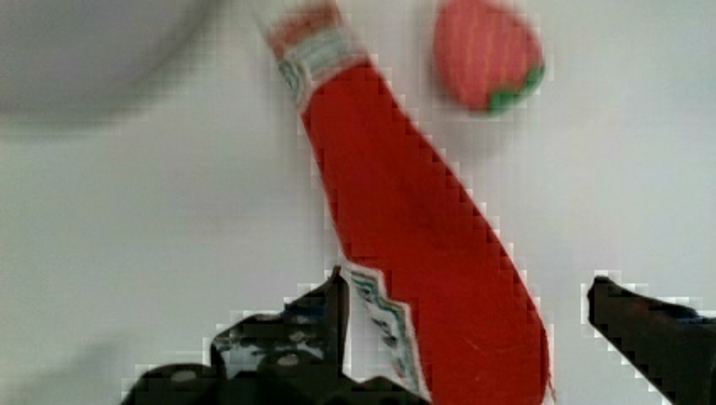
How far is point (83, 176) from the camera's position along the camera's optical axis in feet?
0.797

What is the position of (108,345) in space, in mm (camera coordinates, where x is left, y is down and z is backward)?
(118, 68, -241)

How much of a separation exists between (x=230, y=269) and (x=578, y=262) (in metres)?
0.162

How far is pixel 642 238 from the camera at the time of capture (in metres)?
0.244

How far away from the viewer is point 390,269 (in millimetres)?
227

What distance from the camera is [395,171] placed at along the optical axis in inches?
8.91

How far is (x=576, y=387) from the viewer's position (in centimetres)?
24.1

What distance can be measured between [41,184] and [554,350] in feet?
0.821

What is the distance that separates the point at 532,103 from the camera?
250mm

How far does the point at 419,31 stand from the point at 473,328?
14.1 centimetres

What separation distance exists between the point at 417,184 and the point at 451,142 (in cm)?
3.6

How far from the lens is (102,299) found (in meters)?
0.242

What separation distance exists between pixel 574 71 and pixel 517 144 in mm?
45

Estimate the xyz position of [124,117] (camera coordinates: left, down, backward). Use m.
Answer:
(0.113, -0.037, -0.244)

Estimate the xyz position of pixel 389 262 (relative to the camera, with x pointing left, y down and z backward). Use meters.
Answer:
(-0.010, 0.029, -0.227)

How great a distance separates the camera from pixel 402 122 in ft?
0.749

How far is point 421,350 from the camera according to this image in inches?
8.77

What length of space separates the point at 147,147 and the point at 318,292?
0.144 meters
